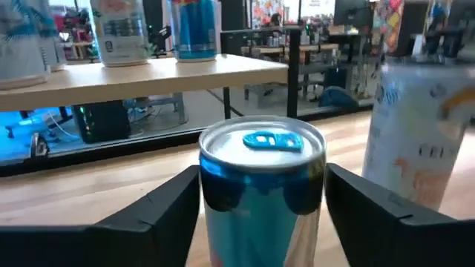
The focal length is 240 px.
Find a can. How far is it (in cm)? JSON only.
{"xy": [261, 185], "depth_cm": 8.0}
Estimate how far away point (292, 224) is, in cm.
8.6
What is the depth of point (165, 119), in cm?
333.2
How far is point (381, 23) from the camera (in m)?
4.642
